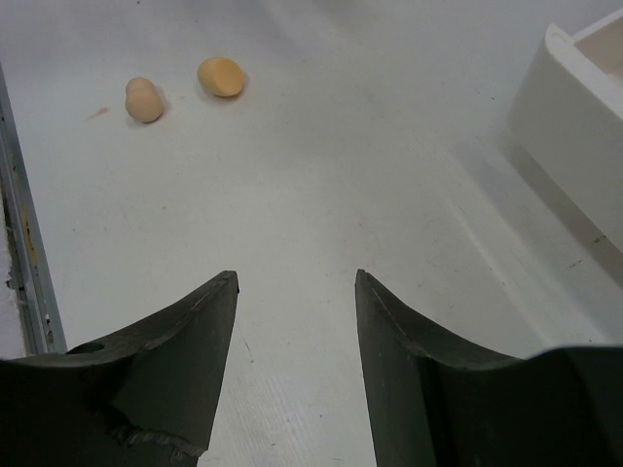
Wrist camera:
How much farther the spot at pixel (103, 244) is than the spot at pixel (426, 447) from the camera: 12.9 inches.
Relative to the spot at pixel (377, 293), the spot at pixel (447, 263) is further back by 8.5 inches.
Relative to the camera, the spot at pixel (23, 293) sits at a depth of 15.3 inches.
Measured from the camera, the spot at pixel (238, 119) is 16.7 inches away.
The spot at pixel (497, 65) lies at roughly 15.7 inches from the camera.
